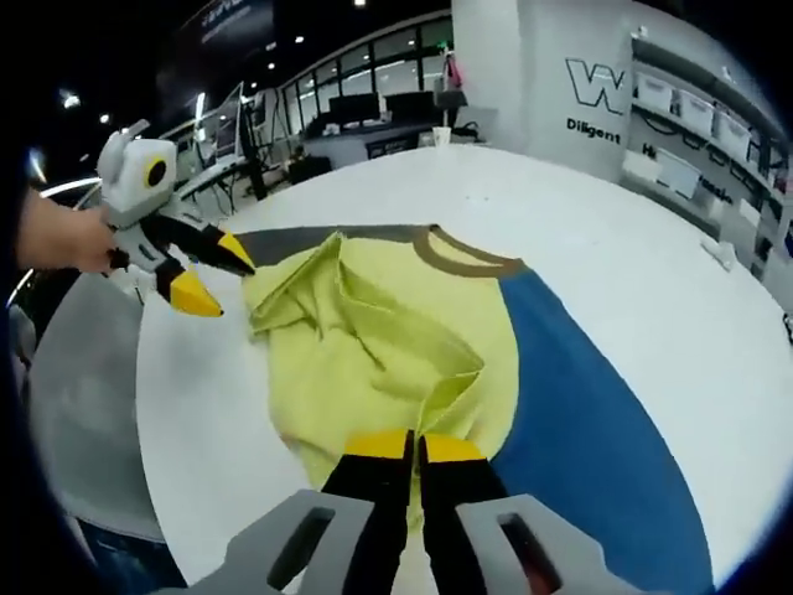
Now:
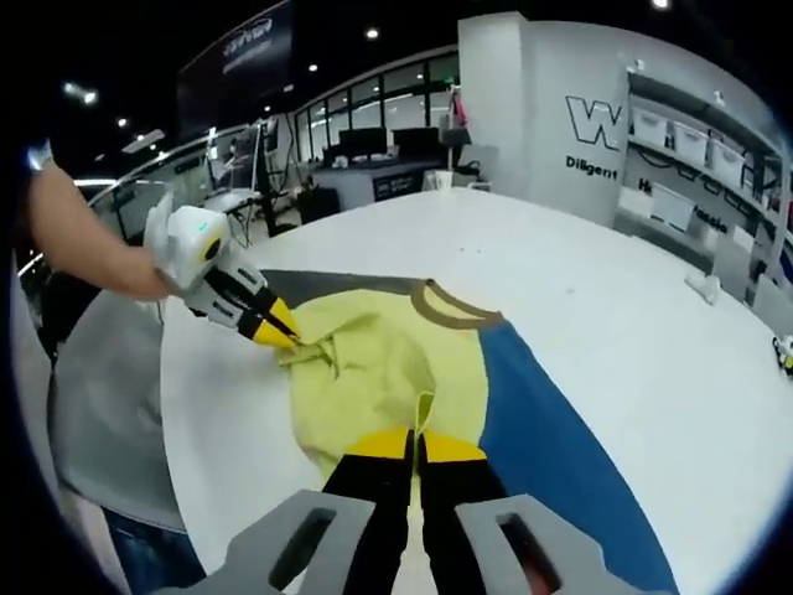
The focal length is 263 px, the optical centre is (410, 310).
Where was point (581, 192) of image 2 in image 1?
[583, 155]
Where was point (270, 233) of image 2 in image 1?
[258, 199]
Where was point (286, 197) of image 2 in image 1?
[277, 171]
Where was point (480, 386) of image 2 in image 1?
[506, 342]
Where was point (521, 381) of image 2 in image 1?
[554, 337]
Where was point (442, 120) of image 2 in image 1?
[437, 84]
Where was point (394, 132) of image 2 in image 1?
[386, 97]
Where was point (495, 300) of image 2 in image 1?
[509, 250]
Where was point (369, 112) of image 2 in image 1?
[360, 80]
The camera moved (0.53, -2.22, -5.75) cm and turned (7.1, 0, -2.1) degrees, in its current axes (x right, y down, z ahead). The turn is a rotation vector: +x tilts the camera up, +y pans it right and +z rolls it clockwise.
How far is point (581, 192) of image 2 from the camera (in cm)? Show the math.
In image 1: (583, 155)
Lens distortion: too large to triangulate
Estimated depth ~ 190.2 cm
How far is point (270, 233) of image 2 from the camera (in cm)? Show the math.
In image 1: (258, 199)
Lens distortion: too large to triangulate
Estimated depth ~ 88.6 cm
